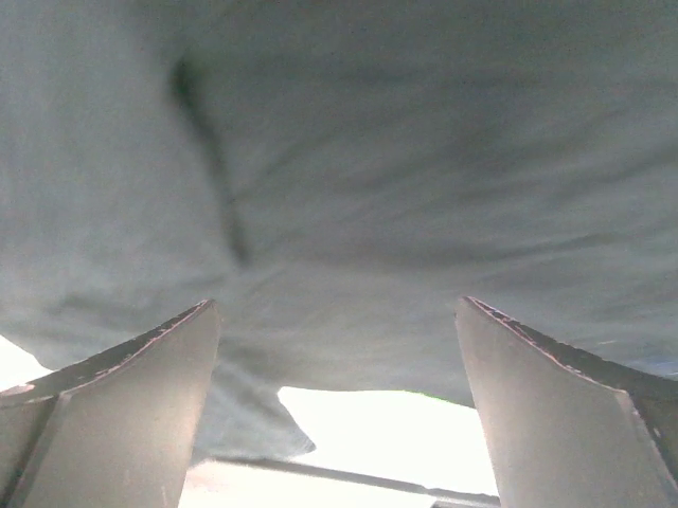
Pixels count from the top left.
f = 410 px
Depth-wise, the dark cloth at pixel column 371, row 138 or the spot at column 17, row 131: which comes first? dark cloth at pixel column 371, row 138
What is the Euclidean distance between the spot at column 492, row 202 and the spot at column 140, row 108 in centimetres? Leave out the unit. 15.2
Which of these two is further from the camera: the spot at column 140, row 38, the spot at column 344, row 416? spot at column 344, row 416
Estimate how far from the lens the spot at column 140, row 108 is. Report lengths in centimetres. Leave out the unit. 17.2
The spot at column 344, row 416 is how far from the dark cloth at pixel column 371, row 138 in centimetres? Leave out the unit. 20.6
